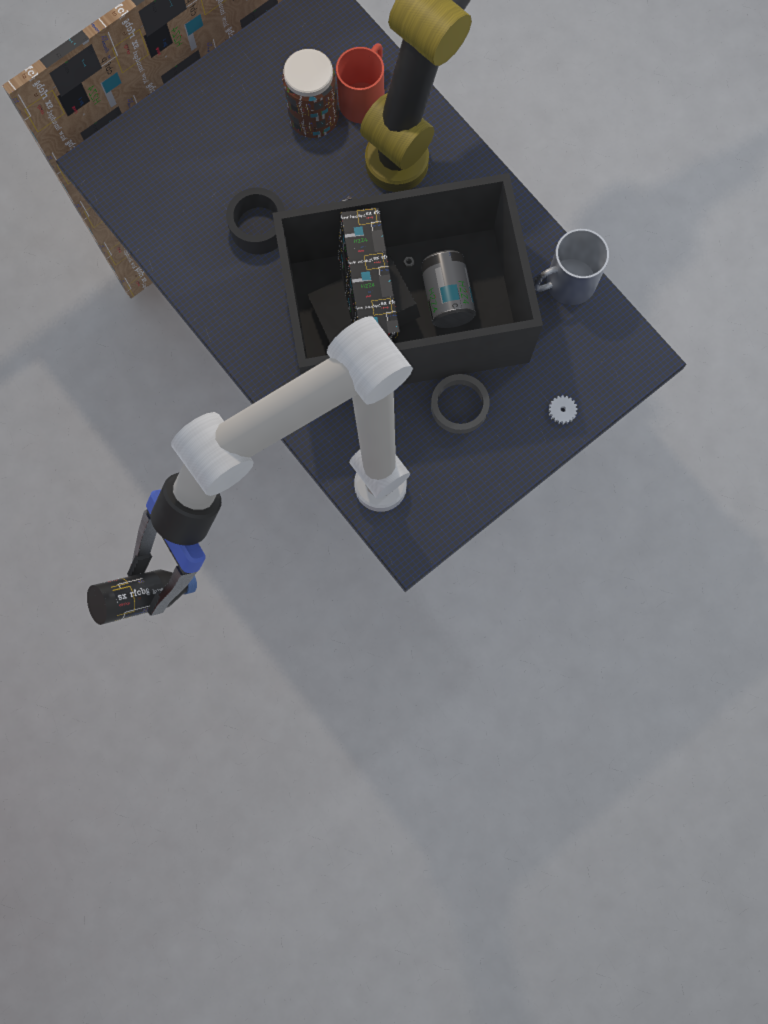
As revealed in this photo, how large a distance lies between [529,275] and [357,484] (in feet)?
1.398

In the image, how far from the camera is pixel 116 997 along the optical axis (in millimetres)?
2217

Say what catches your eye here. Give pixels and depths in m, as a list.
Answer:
- can (448, 289): 1.795 m
- jar (310, 93): 1.804 m

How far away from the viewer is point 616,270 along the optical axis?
252.8cm

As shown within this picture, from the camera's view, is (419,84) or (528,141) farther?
(528,141)

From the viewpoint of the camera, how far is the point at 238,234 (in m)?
1.849

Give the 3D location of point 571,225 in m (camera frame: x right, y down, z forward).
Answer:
(0.437, -0.668, 2.551)

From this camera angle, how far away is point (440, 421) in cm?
180.4

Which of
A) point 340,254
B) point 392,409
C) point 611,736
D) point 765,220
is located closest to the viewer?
point 392,409

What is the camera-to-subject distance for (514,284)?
1792 millimetres

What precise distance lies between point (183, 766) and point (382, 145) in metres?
1.316

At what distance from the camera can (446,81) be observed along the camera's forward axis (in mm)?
2629

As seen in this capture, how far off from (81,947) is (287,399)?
1.541 m

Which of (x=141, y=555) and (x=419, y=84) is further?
(x=419, y=84)

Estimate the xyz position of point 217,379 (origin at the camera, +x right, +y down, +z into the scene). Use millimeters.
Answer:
(-377, -300, 2482)

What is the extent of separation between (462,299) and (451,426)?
208 millimetres

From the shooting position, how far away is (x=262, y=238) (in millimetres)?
1847

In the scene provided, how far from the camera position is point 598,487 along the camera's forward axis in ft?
7.953
